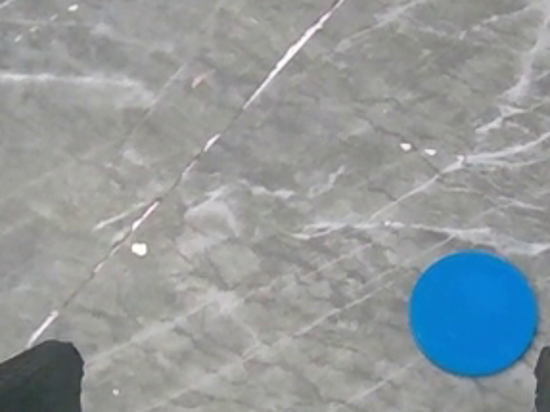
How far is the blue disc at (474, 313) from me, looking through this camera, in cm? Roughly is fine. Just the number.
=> 33
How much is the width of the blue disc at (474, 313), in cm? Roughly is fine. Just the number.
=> 5
